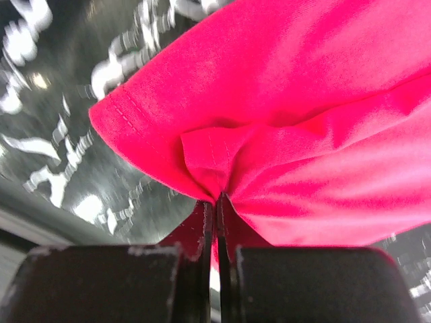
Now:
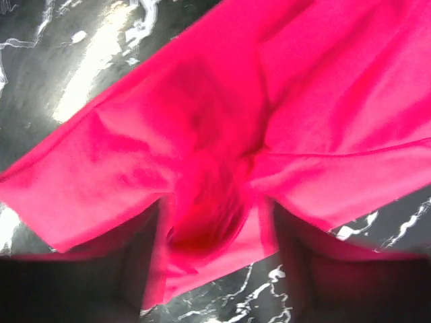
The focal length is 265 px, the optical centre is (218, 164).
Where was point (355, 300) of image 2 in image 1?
on the gripper
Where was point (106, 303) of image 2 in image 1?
on the gripper
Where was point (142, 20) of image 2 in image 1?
out of view
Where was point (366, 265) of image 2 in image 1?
on the gripper
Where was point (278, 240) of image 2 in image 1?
on the gripper
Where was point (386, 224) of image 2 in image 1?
out of view
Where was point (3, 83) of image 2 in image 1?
out of view
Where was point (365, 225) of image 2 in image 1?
out of view
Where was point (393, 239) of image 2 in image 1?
out of view
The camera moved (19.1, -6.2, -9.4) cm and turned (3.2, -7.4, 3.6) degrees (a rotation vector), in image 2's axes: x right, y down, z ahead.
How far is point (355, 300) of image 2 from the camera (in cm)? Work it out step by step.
In image 1: it moves with the camera, so can't triangulate
Estimated depth ≈ 6.0 cm
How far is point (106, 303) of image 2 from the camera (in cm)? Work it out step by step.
In image 1: it moves with the camera, so can't triangulate
Estimated depth ≈ 7.6 cm
